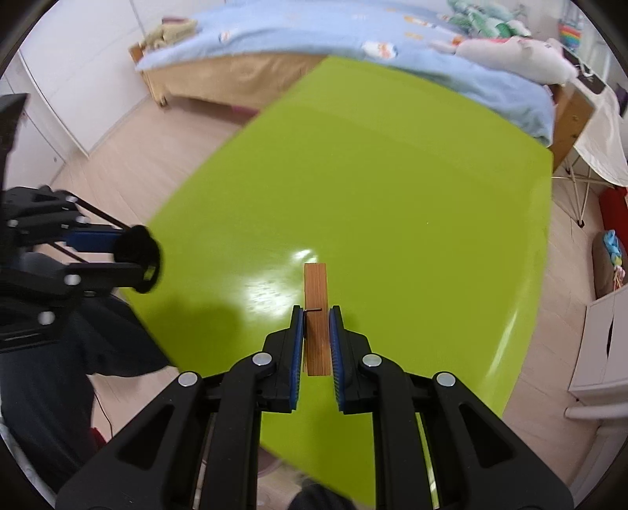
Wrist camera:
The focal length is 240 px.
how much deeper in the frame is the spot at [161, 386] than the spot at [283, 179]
about 9.9 inches

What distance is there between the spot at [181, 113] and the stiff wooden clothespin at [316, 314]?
about 58.8 inches

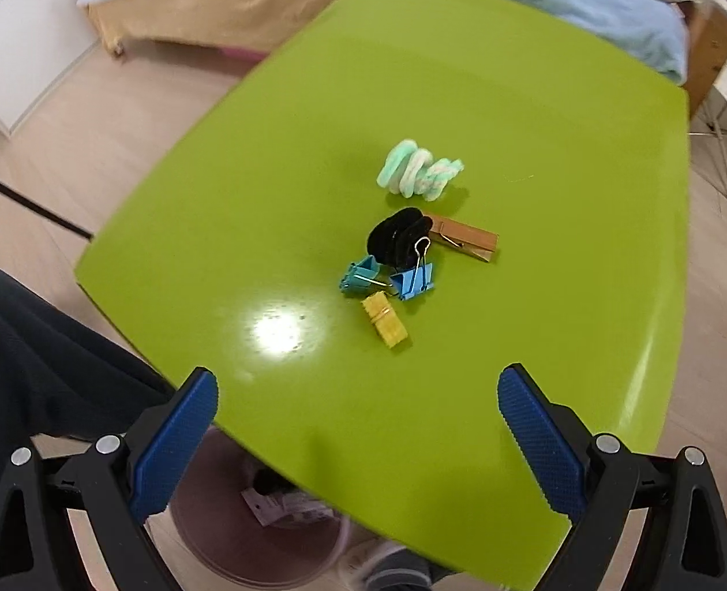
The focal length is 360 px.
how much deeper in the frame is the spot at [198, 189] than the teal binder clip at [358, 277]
about 2.1 inches

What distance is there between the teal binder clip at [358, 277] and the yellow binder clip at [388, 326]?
about 1.2 inches

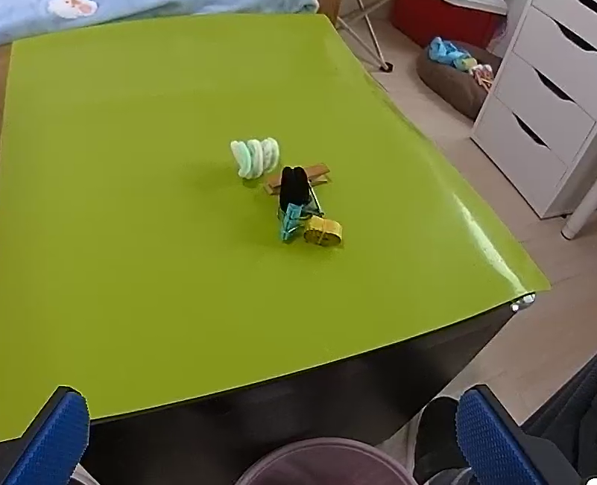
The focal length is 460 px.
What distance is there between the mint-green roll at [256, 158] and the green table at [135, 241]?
about 4.8 inches

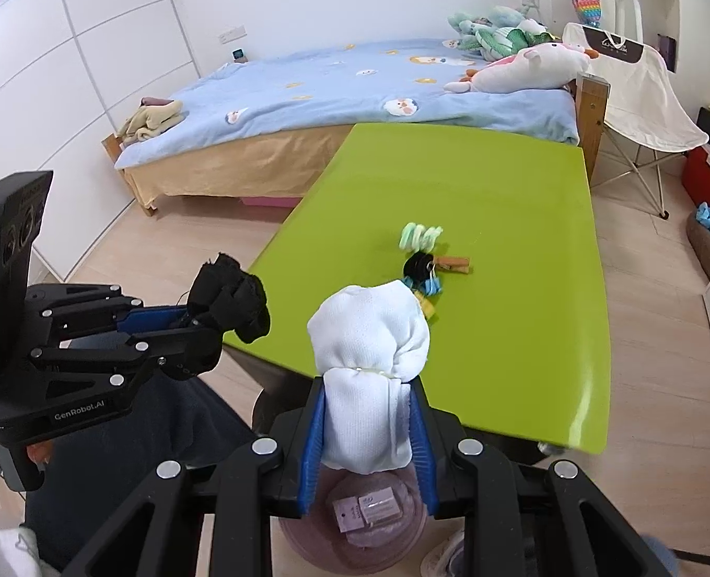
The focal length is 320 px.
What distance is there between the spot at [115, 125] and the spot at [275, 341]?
about 85.1 inches

